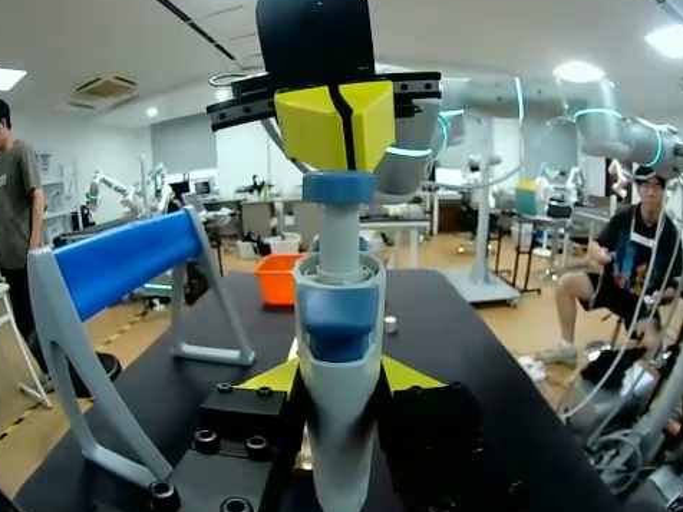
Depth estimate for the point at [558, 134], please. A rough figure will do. ~493 cm
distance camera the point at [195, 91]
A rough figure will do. ~367 cm
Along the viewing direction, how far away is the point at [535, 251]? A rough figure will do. ~382 cm
